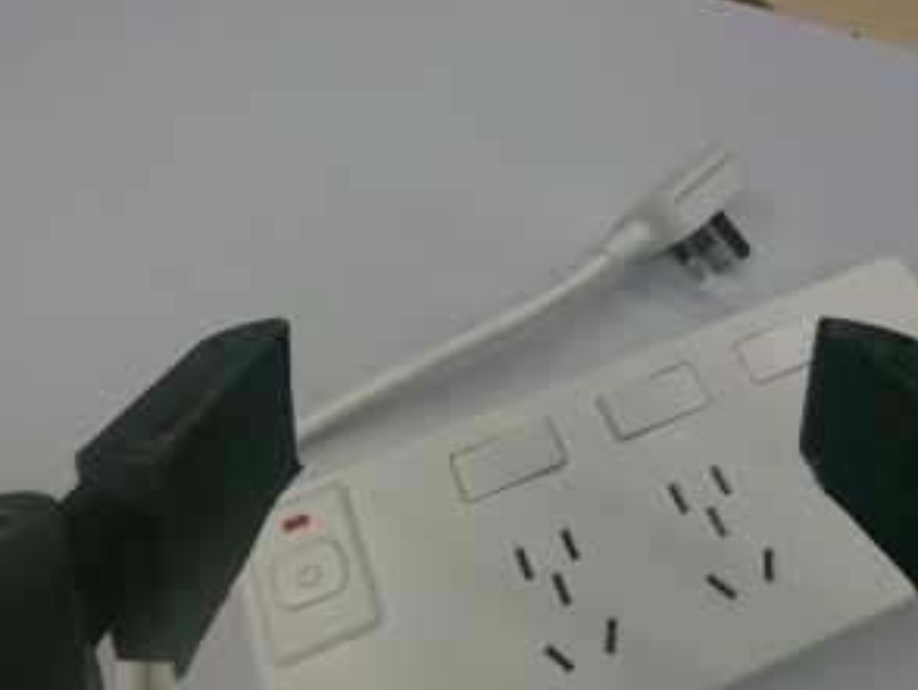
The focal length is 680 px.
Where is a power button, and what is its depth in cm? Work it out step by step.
Location: (310, 572)
Opposite edges: (277, 588), (340, 562)
Size in the image = √((340 − 277)² + (588 − 562)²) = 68 px
True size ≈ 1.7 cm
Depth = focal length × true size / size in the image = 680 × 1.7 / 68 = 17.0 cm
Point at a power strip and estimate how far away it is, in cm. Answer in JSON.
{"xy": [594, 541], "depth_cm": 17.3}
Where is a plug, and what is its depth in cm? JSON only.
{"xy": [679, 223], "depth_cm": 20.8}
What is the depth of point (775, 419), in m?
0.185
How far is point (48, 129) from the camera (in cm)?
27.9
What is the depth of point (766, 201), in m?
0.247
